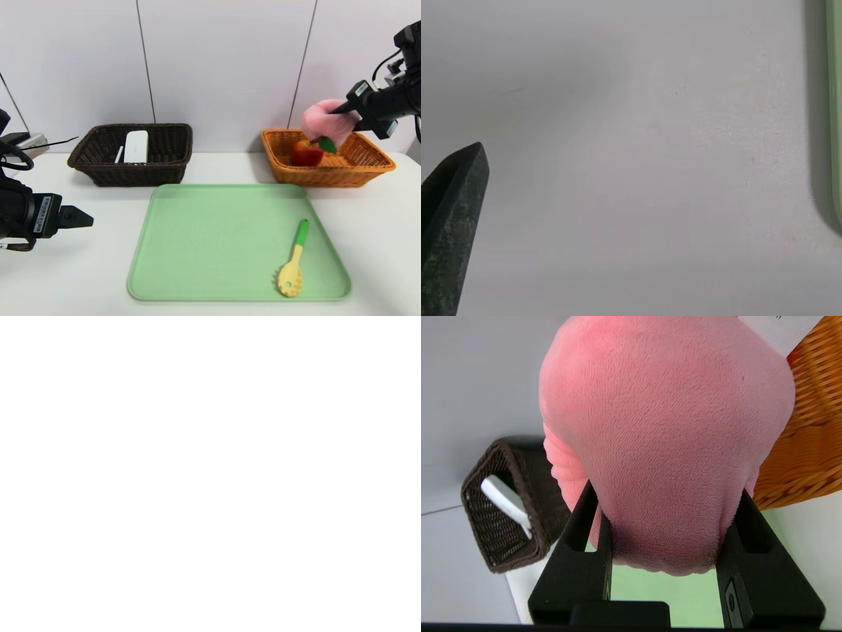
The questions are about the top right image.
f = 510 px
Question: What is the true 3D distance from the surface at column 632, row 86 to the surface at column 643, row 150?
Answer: roughly 30 mm

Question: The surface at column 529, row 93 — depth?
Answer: roughly 239 mm

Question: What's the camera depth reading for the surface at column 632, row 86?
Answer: roughly 242 mm

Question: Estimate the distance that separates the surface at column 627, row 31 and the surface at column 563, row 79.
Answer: roughly 37 mm

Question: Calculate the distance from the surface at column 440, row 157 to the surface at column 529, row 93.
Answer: roughly 51 mm

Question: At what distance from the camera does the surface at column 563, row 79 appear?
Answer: roughly 239 mm

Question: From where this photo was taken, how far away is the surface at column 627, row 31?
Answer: roughly 240 mm

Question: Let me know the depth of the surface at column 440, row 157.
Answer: roughly 237 mm

